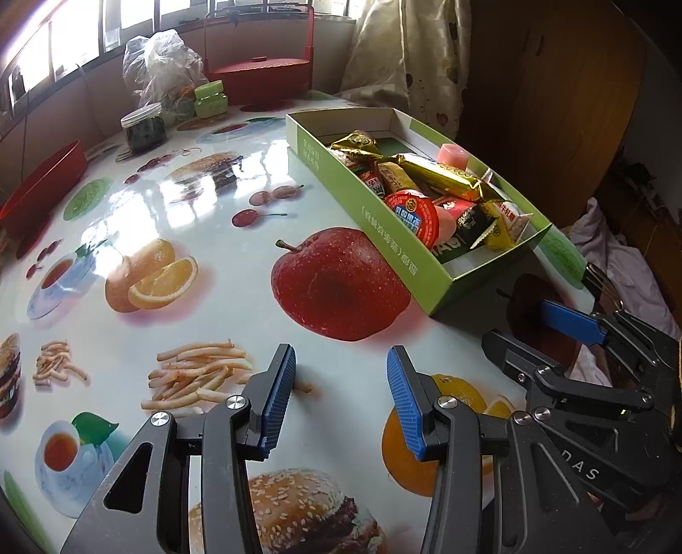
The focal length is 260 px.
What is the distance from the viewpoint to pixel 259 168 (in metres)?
0.229

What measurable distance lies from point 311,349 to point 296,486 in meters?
0.071

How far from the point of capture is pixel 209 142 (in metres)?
0.270

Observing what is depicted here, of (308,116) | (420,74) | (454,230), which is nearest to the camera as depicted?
(454,230)

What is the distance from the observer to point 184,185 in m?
0.211

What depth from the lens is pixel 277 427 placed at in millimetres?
81

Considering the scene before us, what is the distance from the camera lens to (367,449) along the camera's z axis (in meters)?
0.105

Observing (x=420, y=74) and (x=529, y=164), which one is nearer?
(x=420, y=74)

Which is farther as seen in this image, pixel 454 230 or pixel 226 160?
pixel 226 160

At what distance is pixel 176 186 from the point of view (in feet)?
0.689

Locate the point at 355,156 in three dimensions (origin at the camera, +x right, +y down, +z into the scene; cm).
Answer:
(1.4, -10.6, 19.5)

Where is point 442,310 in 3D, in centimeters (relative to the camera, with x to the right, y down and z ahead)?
(6.4, 1.4, 15.3)

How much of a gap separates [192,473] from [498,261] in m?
0.205

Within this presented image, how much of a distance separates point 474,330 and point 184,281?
0.611 feet

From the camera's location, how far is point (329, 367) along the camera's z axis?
128 mm

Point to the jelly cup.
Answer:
[411, 217]

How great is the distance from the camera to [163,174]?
0.224 m

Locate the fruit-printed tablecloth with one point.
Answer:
(205, 222)

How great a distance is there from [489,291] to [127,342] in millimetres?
242

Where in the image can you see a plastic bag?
[162, 73]
